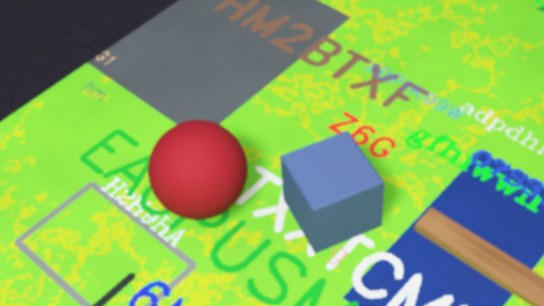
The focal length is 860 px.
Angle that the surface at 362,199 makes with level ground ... 90°
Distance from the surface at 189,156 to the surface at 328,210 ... 0.073 m
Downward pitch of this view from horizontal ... 49°
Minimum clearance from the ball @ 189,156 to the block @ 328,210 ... 0.018 m
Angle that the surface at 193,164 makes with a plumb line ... 56°
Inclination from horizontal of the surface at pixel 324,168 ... 0°
